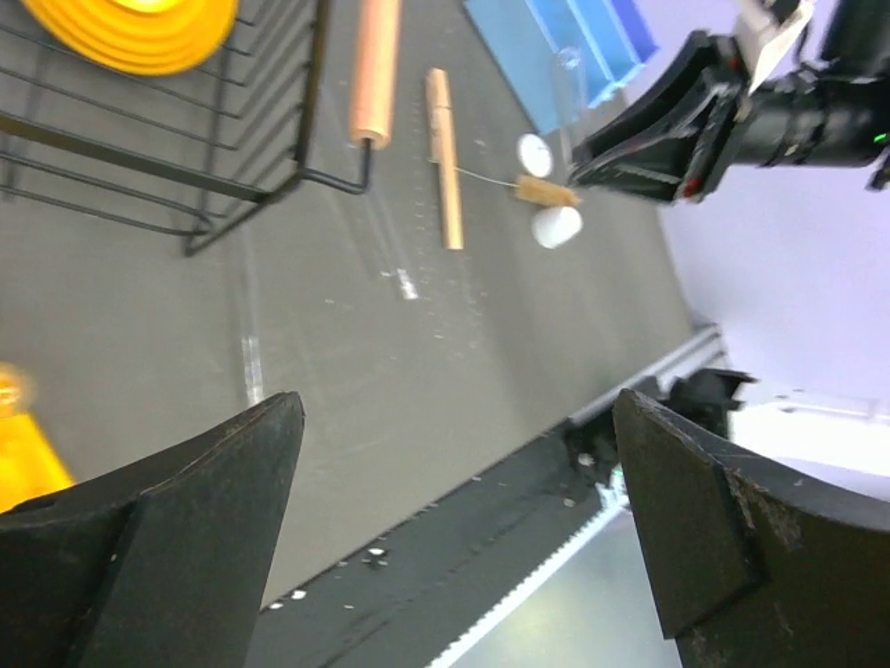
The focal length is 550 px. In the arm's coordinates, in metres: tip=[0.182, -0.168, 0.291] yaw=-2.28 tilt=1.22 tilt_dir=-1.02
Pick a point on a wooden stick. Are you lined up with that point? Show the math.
Wooden stick: at (442, 146)
Where the gripper would land, going straight down: (196, 438)
Gap right in the image ≈ 0.187 m
Gap up in the image ≈ 0.281 m
Image right, in the arm's axes = (cos(yaw), sin(yaw)) = (cos(-2.28), sin(-2.28)) = (-0.651, -0.759)
Image up, in the arm's axes = (-sin(yaw), cos(yaw)) = (0.759, -0.651)
Move = gap right * image right + gap up * image up = 0.187 * (-0.651, -0.759) + 0.281 * (0.759, -0.651) = (0.092, -0.325) m
New position = tip + move = (0.182, -0.168) + (0.092, -0.325) = (0.274, -0.493) m
Length of the move = sqrt(0.092^2 + (-0.325)^2) = 0.338 m
Lined up (within 0.02 m)? 0.338 >= 0.02, so no
